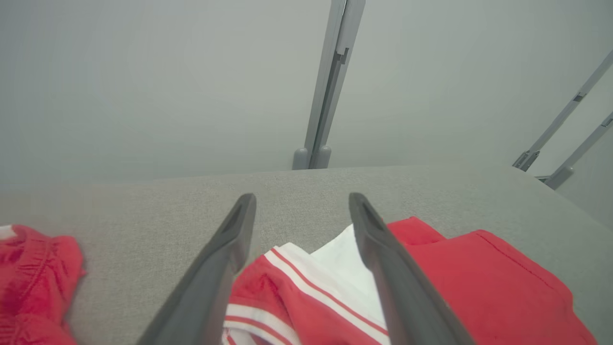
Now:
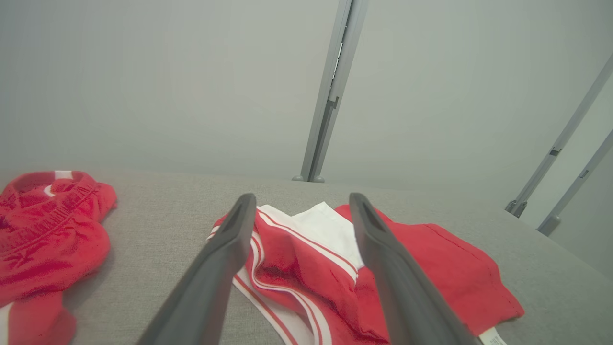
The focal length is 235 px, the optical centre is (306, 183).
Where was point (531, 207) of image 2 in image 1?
[543, 156]
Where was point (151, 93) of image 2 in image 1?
[102, 65]
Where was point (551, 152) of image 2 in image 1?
[576, 98]
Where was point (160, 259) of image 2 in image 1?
out of view
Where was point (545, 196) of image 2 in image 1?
[561, 146]
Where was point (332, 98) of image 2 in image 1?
[340, 51]
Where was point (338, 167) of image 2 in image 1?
[346, 133]
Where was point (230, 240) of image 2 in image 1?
on the gripper
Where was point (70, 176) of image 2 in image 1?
[11, 234]
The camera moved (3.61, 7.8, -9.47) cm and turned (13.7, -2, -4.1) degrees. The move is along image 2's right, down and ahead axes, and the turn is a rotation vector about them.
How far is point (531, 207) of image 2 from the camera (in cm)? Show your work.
In image 1: (543, 156)
Lens distortion: too large to triangulate
Depth ≈ 96.0 cm
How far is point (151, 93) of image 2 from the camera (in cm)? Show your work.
In image 1: (102, 65)
Lens distortion: too large to triangulate
Depth ≈ 52.4 cm
